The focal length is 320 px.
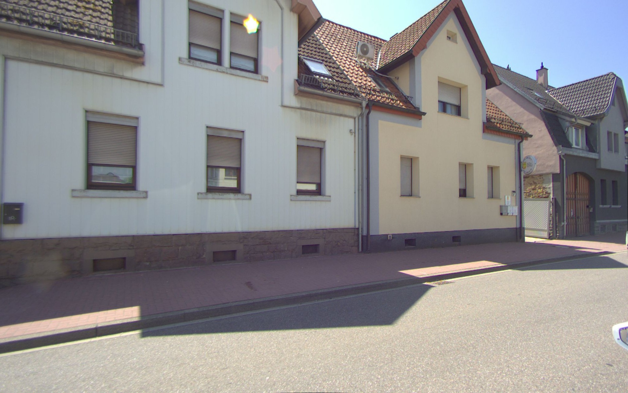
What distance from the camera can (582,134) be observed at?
19.0 meters

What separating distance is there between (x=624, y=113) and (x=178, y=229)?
26.7 meters

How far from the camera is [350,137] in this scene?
393 inches

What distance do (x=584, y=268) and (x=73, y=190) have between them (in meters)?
11.7

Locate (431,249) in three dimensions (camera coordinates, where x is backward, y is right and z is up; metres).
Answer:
(-10.64, 3.82, -1.59)

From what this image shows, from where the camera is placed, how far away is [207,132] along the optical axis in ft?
25.7

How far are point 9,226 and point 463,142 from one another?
13.5 meters

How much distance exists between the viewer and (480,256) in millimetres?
9200

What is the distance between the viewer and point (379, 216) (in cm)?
1034

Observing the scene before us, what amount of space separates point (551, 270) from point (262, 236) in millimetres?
7161

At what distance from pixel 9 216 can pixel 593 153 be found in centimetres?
2521

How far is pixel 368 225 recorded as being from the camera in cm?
1012

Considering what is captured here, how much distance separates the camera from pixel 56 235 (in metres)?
6.26

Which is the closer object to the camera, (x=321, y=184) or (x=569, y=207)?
(x=321, y=184)

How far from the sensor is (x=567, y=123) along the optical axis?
18063mm

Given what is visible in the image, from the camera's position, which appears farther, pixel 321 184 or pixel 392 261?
pixel 321 184

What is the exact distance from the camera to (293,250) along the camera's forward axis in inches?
350

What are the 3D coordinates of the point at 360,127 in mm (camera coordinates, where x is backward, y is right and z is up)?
(-10034, 1387, 2126)

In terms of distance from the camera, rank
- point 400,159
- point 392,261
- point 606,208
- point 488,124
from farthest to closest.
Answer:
point 606,208
point 488,124
point 400,159
point 392,261

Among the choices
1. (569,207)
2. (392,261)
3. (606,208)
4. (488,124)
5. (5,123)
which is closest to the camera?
(5,123)

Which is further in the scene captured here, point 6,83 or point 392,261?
point 392,261

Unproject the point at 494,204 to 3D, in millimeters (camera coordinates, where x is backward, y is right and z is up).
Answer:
(-13699, 7590, -214)

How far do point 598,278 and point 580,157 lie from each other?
49.3 feet
